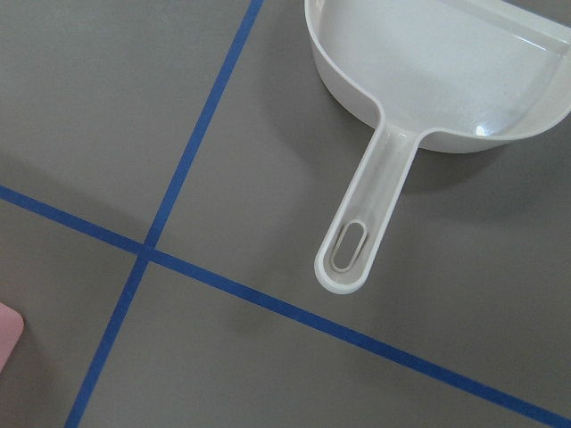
estimated 3D distance, pixel (108, 414) to pixel (433, 91):
36.5 cm
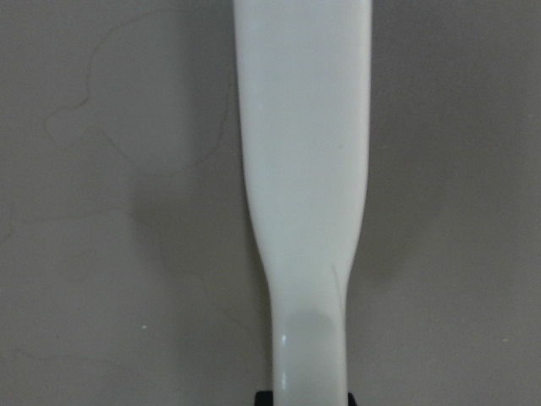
estimated 3D distance, pixel (436, 58) to pixel (413, 190):
5.7 cm
